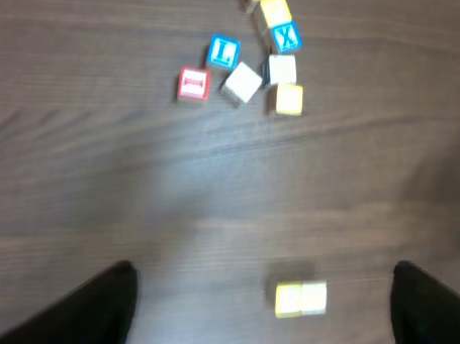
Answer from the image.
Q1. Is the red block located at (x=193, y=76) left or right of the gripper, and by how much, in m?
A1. It comes to 0.067 metres left.

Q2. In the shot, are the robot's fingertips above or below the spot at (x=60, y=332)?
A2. The robot's fingertips appear above the spot at (x=60, y=332) in the shot.

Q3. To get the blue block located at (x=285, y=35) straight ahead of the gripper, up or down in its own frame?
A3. Move the gripper up.

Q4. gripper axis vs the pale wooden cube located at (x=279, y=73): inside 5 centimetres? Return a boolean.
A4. true

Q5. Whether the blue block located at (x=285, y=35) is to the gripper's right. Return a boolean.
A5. true

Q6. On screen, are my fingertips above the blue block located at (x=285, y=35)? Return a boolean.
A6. False.

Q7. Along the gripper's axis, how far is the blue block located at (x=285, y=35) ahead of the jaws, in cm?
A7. Something like 31.5 centimetres.

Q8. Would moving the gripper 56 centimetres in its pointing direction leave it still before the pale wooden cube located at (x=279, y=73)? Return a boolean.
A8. false

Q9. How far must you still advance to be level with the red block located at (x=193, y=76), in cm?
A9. About 26.7 centimetres.

